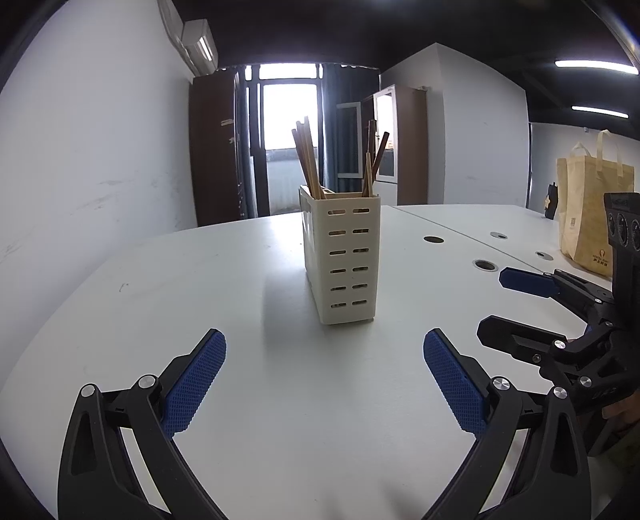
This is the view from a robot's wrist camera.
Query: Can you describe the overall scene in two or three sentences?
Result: A cream slotted holder with chopsticks in it stands on a white tabletop, with black gripper jaws with blue pads in the foreground. A tan bag and more black robotic hardware are on the right. Behind the table are white walls, a dark ceiling with strip lights, and a bright glazed doorway or window with dark curtains.
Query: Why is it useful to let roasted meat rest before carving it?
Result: Resting lets the juices settle back through the meat, so less runs out when it is cut.
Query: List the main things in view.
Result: Slotted holder, chopsticks, white tabletop, tan bag, black grippers, curtains, cabinet, ceiling lights
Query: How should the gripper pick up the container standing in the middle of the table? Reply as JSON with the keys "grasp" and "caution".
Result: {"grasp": "close the padded jaws gently on two opposite sides of the body", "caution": "keep it upright so the contents do not fall out"}
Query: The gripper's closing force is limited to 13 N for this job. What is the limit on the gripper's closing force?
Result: The gripper's closing force is limited to 13 N.
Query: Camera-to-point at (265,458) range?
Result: The camera is separated from the point at (265,458) by 14.0 cm.
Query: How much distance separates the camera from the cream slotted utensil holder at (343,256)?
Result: The depth at the cream slotted utensil holder at (343,256) is 25.9 cm.
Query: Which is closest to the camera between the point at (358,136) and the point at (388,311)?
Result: In this photo, of the point at (358,136) and the point at (388,311), the one closer to the camera is the point at (388,311).
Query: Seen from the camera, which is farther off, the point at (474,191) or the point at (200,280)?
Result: For the point at (474,191) versus the point at (200,280), the deeper object is the point at (474,191).
